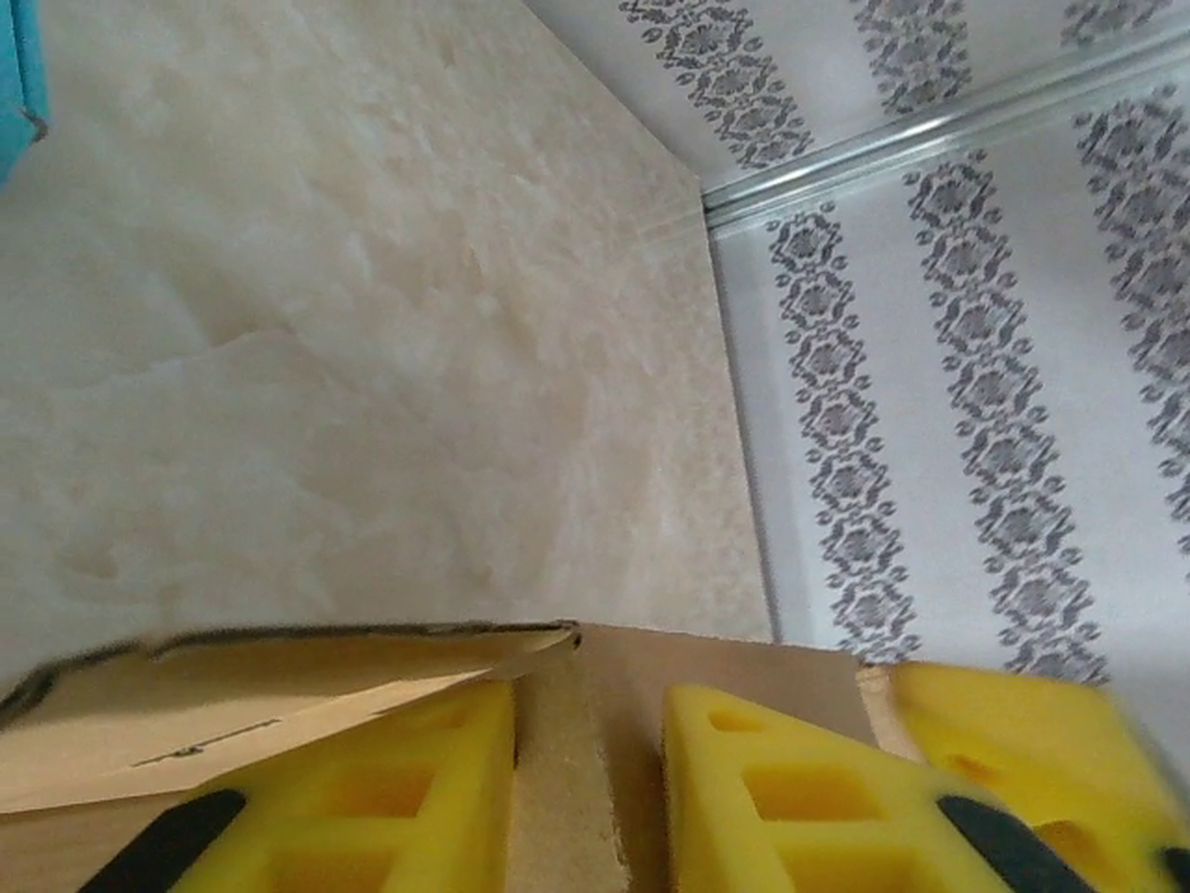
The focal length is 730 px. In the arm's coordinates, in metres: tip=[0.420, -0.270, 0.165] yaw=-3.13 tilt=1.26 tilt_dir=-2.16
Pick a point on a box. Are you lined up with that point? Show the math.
Box: pixel (588, 706)
Spot straight below the gripper: (589, 719)
Gap right in the image ≈ -0.003 m
Gap up in the image ≈ 0.001 m
Image right, in the arm's axes = (cos(yaw), sin(yaw)) = (cos(-3.13), sin(-3.13)) = (-1.000, -0.012)
Image up, in the arm's axes = (-sin(yaw), cos(yaw)) = (0.012, -1.000)
Move = gap right · image right + gap up · image up = -0.003 · (-1.000, -0.012) + 0.001 · (0.012, -1.000) = (0.003, -0.001) m
Target = tip + move = (0.420, -0.270) + (0.003, -0.001) = (0.423, -0.271) m
Distance to move = √(0.003² + (-0.001)²) = 0.003 m
Lined up (within 0.02 m)? 0.003 < 0.02, so yes
